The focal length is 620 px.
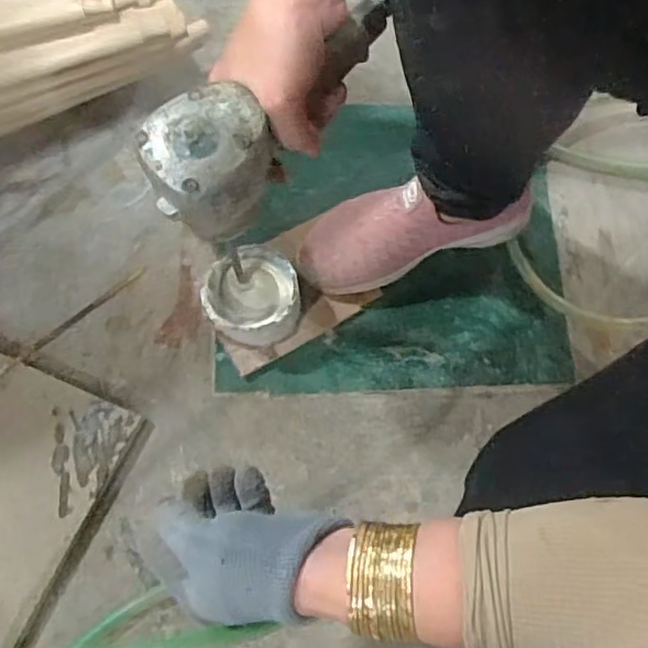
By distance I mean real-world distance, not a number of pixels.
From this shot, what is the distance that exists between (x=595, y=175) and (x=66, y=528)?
0.631 metres

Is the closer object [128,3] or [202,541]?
[202,541]

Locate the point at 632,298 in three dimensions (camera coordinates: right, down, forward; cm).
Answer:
(31.5, -2.6, 60.3)

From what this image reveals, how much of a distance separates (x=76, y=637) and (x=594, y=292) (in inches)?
22.44

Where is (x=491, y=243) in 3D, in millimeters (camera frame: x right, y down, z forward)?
(169, -81, 608)

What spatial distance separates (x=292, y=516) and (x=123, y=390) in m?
0.315

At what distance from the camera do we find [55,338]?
616 millimetres

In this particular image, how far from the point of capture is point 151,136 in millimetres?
337

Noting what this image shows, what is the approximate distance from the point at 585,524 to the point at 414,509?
31.0 centimetres

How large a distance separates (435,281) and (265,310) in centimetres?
17.1

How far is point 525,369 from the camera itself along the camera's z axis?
1.931ft

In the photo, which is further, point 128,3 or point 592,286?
point 592,286

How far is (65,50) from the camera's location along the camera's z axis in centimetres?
46.7

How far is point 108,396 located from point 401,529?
0.381 metres

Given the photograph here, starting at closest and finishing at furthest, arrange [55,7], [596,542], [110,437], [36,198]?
[596,542], [55,7], [110,437], [36,198]

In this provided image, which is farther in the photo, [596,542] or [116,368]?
[116,368]

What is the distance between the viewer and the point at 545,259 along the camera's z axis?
61.3 centimetres

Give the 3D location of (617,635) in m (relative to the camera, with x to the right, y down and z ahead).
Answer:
(0.118, 0.125, 0.238)

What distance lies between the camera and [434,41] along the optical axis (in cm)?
39.3

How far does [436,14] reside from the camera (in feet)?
1.241

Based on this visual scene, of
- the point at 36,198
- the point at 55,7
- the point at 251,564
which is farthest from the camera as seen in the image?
the point at 36,198

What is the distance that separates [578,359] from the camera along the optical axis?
596 millimetres

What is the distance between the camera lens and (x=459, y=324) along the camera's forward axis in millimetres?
600
